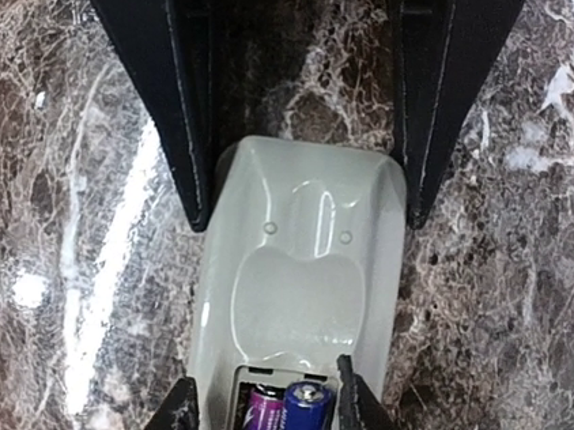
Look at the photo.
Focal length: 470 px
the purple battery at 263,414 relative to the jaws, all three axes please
left: 0.1 inches, then down: 0.4 inches, then back: 0.0 inches
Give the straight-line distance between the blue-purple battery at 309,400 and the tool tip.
approximately 0.4 inches
